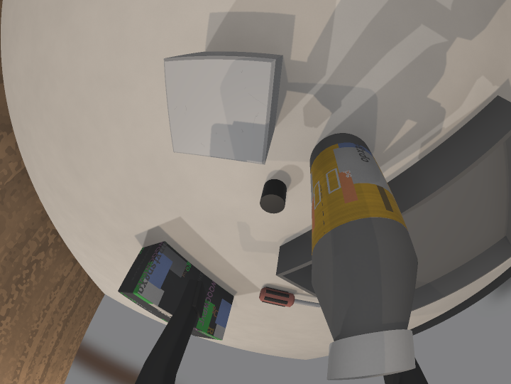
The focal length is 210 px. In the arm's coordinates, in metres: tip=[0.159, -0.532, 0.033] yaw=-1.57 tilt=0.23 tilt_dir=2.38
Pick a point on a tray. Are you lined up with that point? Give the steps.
Tray: at (448, 217)
Where the gripper would land: (289, 197)
Gap right in the picture ≈ 0.163 m
Gap up in the picture ≈ -0.002 m
Picture right, in the arm's axes = (cos(yaw), sin(yaw)) = (cos(-1.57), sin(-1.57)) = (0.001, -1.000)
Picture up, in the arm's axes = (-sin(yaw), cos(yaw)) = (1.000, 0.001)
Move = gap right * picture right + gap up * picture up = 0.163 * (0.001, -1.000) + (-0.002) * (1.000, 0.001) = (-0.002, -0.163) m
New position = tip + move = (0.159, -0.532) + (-0.002, -0.163) = (0.157, -0.695) m
Distance to move = sqrt((-0.002)^2 + (-0.163)^2) = 0.163 m
Lined up (within 0.02 m)? 0.163 >= 0.02, so no
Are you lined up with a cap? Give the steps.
Cap: at (273, 196)
Where the gripper would land: (289, 197)
Gap right in the picture ≈ -0.011 m
Gap up in the picture ≈ 0.016 m
Picture right, in the arm's axes = (cos(yaw), sin(yaw)) = (cos(-1.57), sin(-1.57)) = (0.001, -1.000)
Picture up, in the arm's axes = (-sin(yaw), cos(yaw)) = (1.000, 0.001)
Move = gap right * picture right + gap up * picture up = -0.011 * (0.001, -1.000) + 0.016 * (1.000, 0.001) = (0.016, 0.011) m
New position = tip + move = (0.159, -0.532) + (0.016, 0.011) = (0.175, -0.521) m
Distance to move = sqrt(0.016^2 + 0.011^2) = 0.019 m
Lined up (within 0.02 m)? 0.019 < 0.02, so yes
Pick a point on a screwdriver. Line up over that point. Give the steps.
Screwdriver: at (282, 298)
Where the gripper would land: (289, 197)
Gap right in the picture ≈ 0.008 m (as if seen from straight overhead; perspective puts the point's pixel left of the landing spot)
Gap up in the picture ≈ -0.166 m
Picture right, in the arm's axes = (cos(yaw), sin(yaw)) = (cos(-1.57), sin(-1.57)) = (0.001, -1.000)
Picture up, in the arm's axes = (-sin(yaw), cos(yaw)) = (1.000, 0.001)
Move = gap right * picture right + gap up * picture up = 0.008 * (0.001, -1.000) + (-0.166) * (1.000, 0.001) = (-0.166, -0.008) m
New position = tip + move = (0.159, -0.532) + (-0.166, -0.008) = (-0.007, -0.540) m
Distance to move = sqrt((-0.166)^2 + (-0.008)^2) = 0.166 m
Lined up before the move (within 0.02 m)? 0.166 >= 0.02, so no
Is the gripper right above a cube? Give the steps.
Cube: at (223, 103)
Where the gripper would land: (289, 197)
Gap right in the picture ≈ -0.031 m
Gap up in the picture ≈ 0.088 m
Picture right, in the arm's axes = (cos(yaw), sin(yaw)) = (cos(-1.57), sin(-1.57)) = (0.001, -1.000)
Picture up, in the arm's axes = (-sin(yaw), cos(yaw)) = (1.000, 0.001)
Move = gap right * picture right + gap up * picture up = -0.031 * (0.001, -1.000) + 0.088 * (1.000, 0.001) = (0.088, 0.031) m
New position = tip + move = (0.159, -0.532) + (0.088, 0.031) = (0.247, -0.501) m
Distance to move = sqrt(0.088^2 + 0.031^2) = 0.093 m
Lined up (within 0.02 m)? 0.093 >= 0.02, so no
